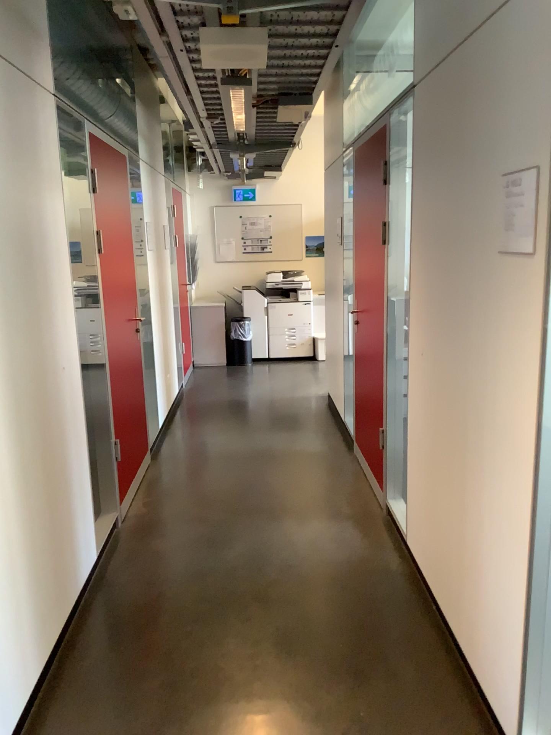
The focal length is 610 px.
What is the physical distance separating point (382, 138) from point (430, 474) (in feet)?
5.73

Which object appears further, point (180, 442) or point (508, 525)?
point (180, 442)

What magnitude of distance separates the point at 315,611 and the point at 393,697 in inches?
21.5

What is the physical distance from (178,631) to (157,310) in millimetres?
2925

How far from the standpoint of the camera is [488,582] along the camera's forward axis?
6.12 feet

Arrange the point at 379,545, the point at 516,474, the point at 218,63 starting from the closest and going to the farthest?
the point at 516,474 < the point at 218,63 < the point at 379,545

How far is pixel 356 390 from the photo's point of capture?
4027mm

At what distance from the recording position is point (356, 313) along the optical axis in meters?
3.86

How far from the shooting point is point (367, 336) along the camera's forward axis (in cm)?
375

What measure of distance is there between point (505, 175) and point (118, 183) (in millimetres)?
2570

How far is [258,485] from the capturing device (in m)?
3.90

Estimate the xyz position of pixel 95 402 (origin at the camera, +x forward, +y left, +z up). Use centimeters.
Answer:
(309, 91, -22)

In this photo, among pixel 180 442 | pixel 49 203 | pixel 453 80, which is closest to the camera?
pixel 453 80

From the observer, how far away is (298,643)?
237 centimetres

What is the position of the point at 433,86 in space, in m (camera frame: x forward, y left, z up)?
(2.27, -0.59, 1.02)

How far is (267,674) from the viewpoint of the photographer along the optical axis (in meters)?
2.20

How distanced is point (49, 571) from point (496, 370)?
5.65ft

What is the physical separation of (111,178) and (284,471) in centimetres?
215

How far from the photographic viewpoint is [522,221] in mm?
1567

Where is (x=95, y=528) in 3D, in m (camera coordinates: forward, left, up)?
(3.14, 0.93, -0.87)

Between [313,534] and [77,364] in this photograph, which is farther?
[313,534]

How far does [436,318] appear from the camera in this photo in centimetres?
235

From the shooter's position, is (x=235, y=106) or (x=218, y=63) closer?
(x=218, y=63)
